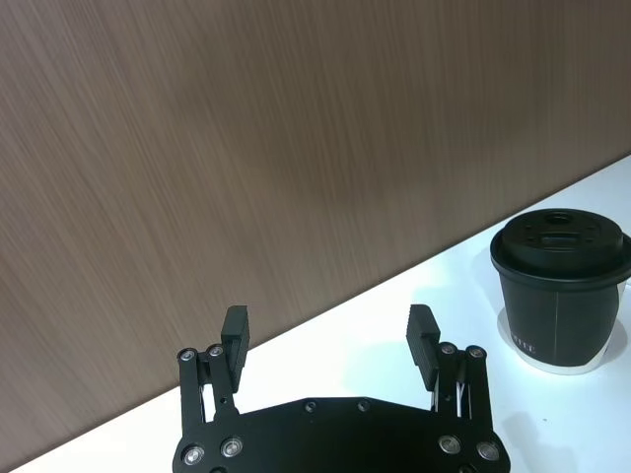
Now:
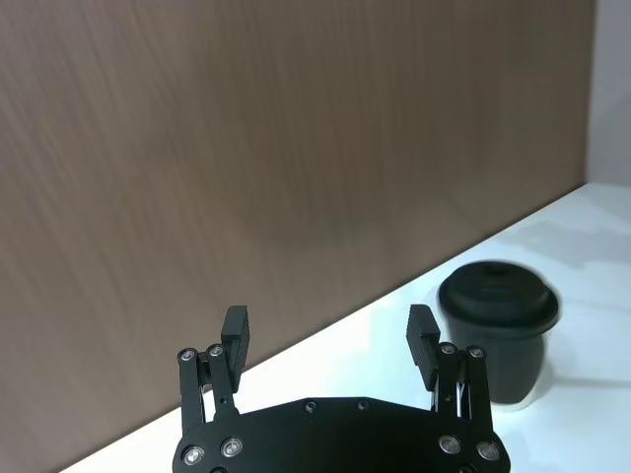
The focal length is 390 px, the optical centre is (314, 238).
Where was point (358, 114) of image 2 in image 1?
[402, 59]
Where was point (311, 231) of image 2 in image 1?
[352, 187]
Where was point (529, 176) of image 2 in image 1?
[600, 126]
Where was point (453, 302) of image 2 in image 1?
[507, 252]
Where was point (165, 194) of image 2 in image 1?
[201, 148]
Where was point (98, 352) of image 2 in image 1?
[144, 306]
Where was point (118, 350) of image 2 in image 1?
[163, 305]
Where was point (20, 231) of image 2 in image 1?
[65, 186]
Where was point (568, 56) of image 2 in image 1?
out of view
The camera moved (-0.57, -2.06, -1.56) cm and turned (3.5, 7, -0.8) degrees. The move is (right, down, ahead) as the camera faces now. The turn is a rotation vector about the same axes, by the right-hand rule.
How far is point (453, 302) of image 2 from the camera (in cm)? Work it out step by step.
Match in image 1: (507, 252)
Lens distortion: small
Corrected for the turn = (507, 252) rotated by (-3.5, -7, 0.8) degrees = (451, 277)
Disparity in y = 277 - 302 = -25 px
Pixels from centre = 277 - 238 = 39 px
Depth = (focal length × move down - pixels from centre × move ahead) / disparity = (390 × (-2.06) - 39 × (-1.56)) / (-25) = (-803.4 - (-60.84)) / (-25) = -742.56 / (-25) = 29.7 cm
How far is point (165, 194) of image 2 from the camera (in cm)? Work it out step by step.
Match in image 1: (201, 148)
Lens distortion: small
Corrected for the turn = (201, 148) rotated by (-3.5, -7, 0.8) degrees = (150, 167)
Disparity in y = 167 - 194 = -27 px
Pixels from centre = 167 - 238 = -71 px
Depth = (focal length × move down - pixels from centre × move ahead) / disparity = (390 × (-2.06) - (-71) × (-1.56)) / (-27) = (-803.4 - 110.76) / (-27) = -914.16 / (-27) = 33.9 cm
